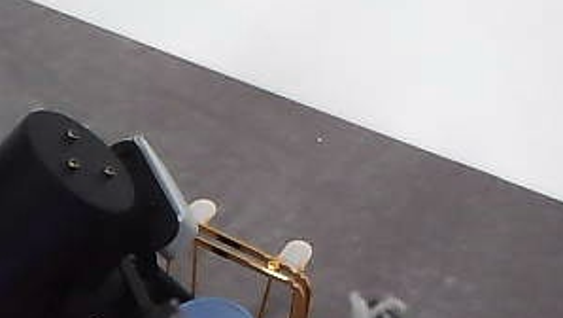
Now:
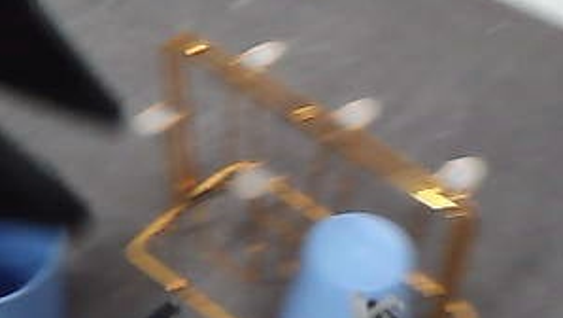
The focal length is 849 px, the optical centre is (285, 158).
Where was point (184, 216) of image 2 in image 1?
out of view
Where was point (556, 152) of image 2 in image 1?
[376, 243]
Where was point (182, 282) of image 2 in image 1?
out of view
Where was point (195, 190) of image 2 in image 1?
hidden
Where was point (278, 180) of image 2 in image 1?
hidden
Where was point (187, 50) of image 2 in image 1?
hidden
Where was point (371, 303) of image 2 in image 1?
on the gripper
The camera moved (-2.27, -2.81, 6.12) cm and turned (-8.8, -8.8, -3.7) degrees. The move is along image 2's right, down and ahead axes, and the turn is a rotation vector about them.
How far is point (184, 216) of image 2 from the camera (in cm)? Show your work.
Same point in image 1: out of view, so can't triangulate
Estimated depth ~ 65.8 cm
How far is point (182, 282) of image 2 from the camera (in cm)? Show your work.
Same point in image 1: out of view, so can't triangulate
Estimated depth ~ 61.4 cm
